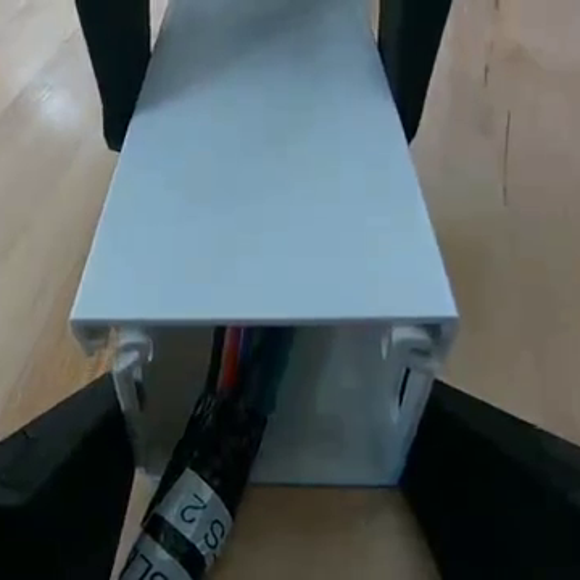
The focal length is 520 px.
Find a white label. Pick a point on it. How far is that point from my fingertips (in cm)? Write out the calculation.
Where the fingertips would meet: pixel (263, 386), depth ≈ 11.0 cm
White label: pixel (190, 508), depth ≈ 9.2 cm
Forward = object depth - fingertip depth = 9.2 - 11.0 = -1.8 cm
Right of the fingertips ≈ -1.4 cm
Down from the fingertips ≈ 1.9 cm
Distance = √(forward² + right² + down²) = √((-1.8)² + (-1.4)² + 1.9²) = 3.0 cm
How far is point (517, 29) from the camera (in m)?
0.225
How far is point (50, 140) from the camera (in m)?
0.206
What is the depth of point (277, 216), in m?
0.079
